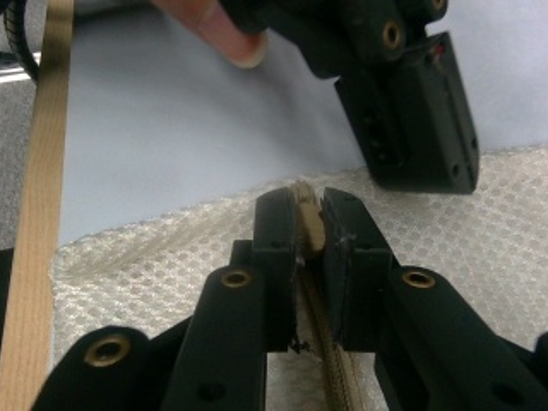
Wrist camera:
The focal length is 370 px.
Is the camera closer to point <327, 370> than to point <77, 139>? Reply YES or NO.
YES
Tell me if point <182, 199> is beyond 0.06 m from the camera. Reply YES or NO.
YES
Point <538, 250> and point <410, 110>: which of them is farther from the lens?
point <538, 250>
What is the distance between the camera and point <184, 76>?
0.147 m
depth of point <89, 209>
0.121 m
How far is point <89, 209> to point <184, 76>?
0.064 m
Estimate, in the real 3D scene, the distance from point <77, 139> to point <182, 199>.
0.049 m
